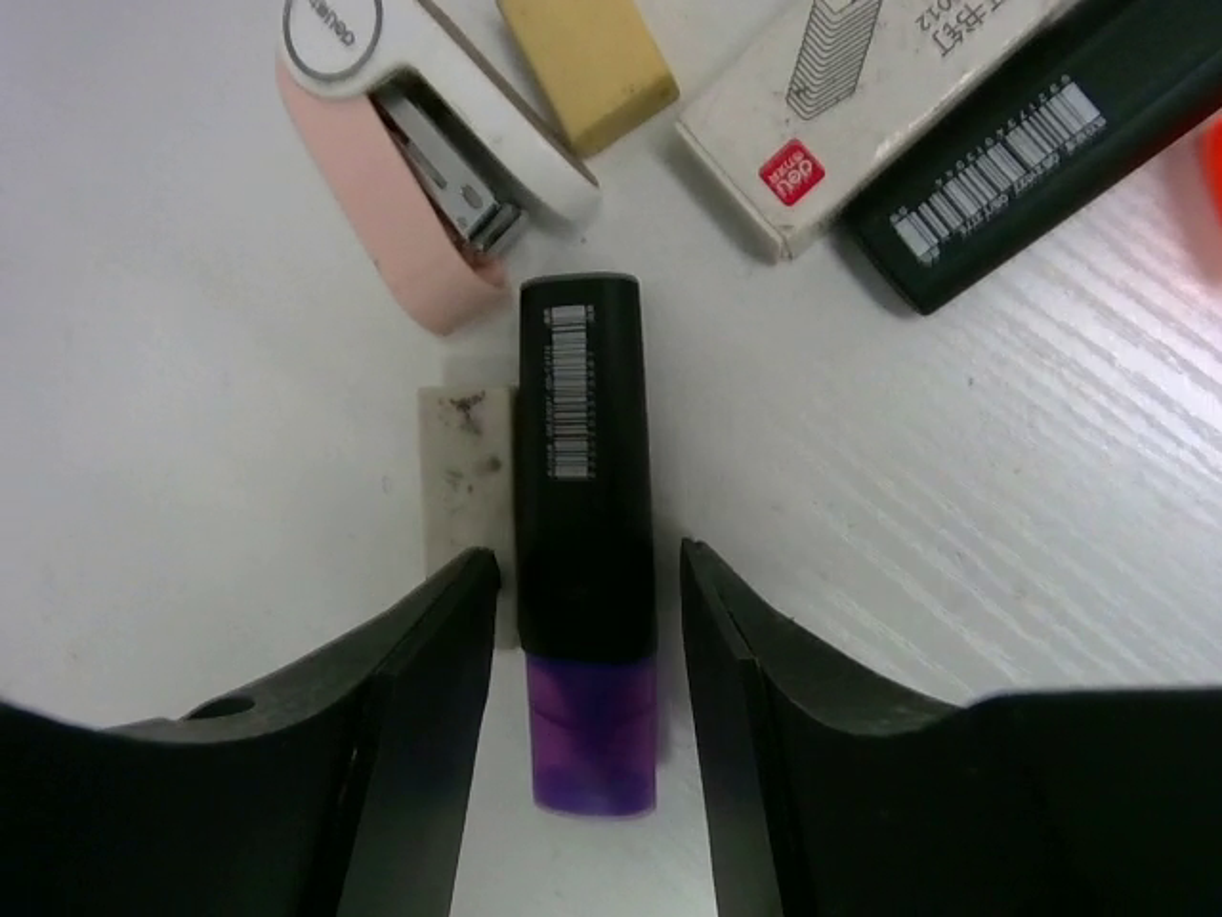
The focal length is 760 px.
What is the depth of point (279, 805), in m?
0.050
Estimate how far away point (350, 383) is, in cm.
16.8
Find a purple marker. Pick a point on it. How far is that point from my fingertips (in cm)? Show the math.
Where the fingertips would meet: at (588, 562), depth ≈ 14.9 cm
Purple marker: at (587, 621), depth ≈ 14.1 cm
Ahead = object depth - fingertip depth = 14.1 - 14.9 = -0.8 cm
Right of the fingertips ≈ 0.0 cm
Down from the fingertips ≈ 1.0 cm
Distance = sqrt(ahead^2 + right^2 + down^2) = sqrt((-0.8)^2 + 0.0^2 + 1.0^2) = 1.3 cm
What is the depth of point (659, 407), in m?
0.150
